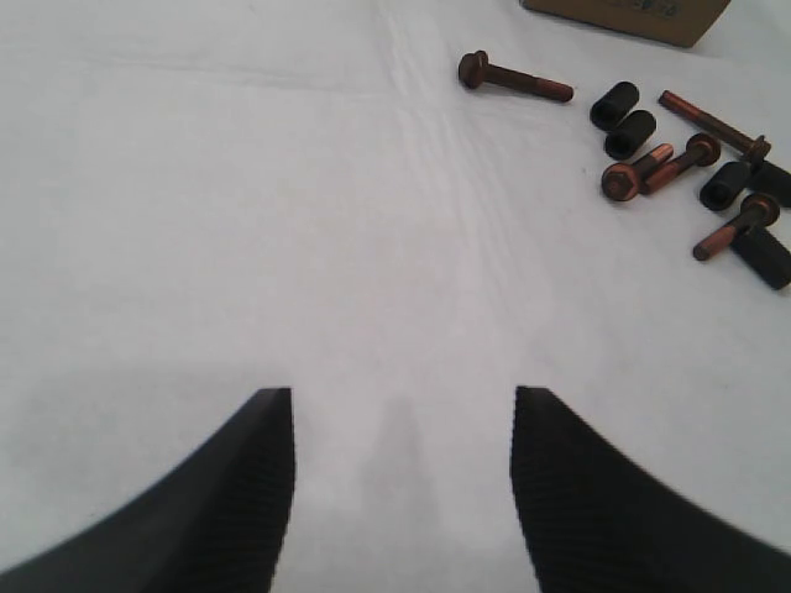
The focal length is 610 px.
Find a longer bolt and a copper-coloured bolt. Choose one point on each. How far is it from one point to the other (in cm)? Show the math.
Longer bolt: pixel (757, 148), depth ~ 38.2 cm
Copper-coloured bolt: pixel (705, 148), depth ~ 36.5 cm
Offset in the image plane ~ 4.1 cm
Depth offset = 38.2 - 36.5 = 1.7 cm
Distance = sqrt(offset in the image plane**2 + depth offset**2) = sqrt(4.1**2 + 1.7**2) = 4.4 cm
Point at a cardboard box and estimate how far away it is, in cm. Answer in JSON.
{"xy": [671, 21], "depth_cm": 43.9}
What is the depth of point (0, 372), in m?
0.180
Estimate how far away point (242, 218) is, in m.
0.240
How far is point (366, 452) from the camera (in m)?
0.201
